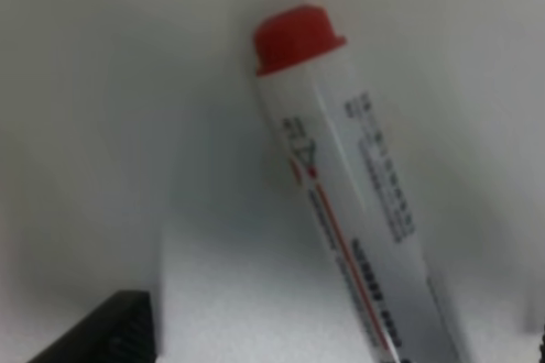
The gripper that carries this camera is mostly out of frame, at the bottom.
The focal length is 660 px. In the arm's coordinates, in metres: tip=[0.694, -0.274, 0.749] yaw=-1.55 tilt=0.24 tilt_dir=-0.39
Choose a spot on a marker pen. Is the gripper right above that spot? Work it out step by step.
Marker pen: at (355, 208)
Going straight down, the gripper lands at: (355, 348)
Error right in the image ≈ 0.000 m
Error up in the image ≈ 0.028 m
Image right, in the arm's axes = (cos(yaw), sin(yaw)) = (cos(-1.55), sin(-1.55)) = (0.021, -1.000)
Image up, in the arm's axes = (-sin(yaw), cos(yaw)) = (1.000, 0.021)
Move = error right × image right + error up × image up = 0.000 × (0.021, -1.000) + 0.028 × (1.000, 0.021) = (0.028, 0.001) m
New position = tip + move = (0.694, -0.274) + (0.028, 0.001) = (0.722, -0.273) m
Distance to move = √(0.028² + 0.001²) = 0.028 m
Lined up (within 0.02 m)? 0.028 ≥ 0.02, so no
